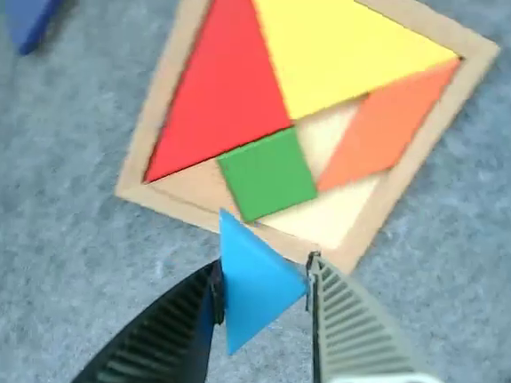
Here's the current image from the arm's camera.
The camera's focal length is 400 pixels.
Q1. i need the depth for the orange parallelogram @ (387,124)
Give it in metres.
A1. 0.170 metres

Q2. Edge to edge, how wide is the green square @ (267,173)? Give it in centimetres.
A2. 3.6 centimetres

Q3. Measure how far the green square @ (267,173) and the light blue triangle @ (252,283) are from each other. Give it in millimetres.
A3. 69 millimetres

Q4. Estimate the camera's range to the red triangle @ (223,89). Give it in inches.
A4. 6.5 inches

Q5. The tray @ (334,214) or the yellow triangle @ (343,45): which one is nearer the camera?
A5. the yellow triangle

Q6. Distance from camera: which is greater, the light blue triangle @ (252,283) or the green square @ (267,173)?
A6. the green square

